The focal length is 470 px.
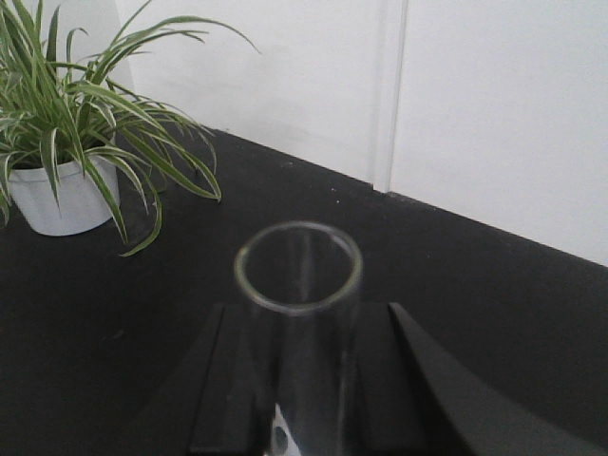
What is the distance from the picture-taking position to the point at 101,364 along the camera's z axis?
0.537m

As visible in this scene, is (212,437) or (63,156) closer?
(212,437)

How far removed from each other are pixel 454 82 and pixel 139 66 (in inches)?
31.48

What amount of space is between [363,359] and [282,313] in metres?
0.025

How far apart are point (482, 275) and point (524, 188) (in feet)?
0.483

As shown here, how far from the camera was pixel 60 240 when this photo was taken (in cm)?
72.8

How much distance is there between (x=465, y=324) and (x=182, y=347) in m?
0.342

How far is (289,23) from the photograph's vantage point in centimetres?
81.3

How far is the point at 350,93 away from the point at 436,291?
36.7 cm

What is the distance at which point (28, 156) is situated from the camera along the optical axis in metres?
0.642

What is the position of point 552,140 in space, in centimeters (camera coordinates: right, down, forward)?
(33.1, -9.7, 63.2)

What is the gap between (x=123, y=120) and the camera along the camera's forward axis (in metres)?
0.704

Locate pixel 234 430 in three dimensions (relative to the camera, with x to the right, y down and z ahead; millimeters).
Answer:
(-11, 36, 77)

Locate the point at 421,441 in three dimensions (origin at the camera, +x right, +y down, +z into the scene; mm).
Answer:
(19, 38, 78)

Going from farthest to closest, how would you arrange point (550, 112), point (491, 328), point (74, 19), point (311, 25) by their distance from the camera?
point (74, 19)
point (311, 25)
point (550, 112)
point (491, 328)

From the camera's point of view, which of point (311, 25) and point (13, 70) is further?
point (311, 25)

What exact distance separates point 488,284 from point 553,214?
0.487ft

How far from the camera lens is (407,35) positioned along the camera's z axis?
69.3 cm

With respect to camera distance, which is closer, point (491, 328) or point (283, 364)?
point (283, 364)

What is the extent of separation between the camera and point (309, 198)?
822 mm

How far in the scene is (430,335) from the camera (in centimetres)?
56.5

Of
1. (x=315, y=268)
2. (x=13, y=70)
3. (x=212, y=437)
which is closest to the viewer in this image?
(x=212, y=437)

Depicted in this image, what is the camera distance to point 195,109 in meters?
1.095
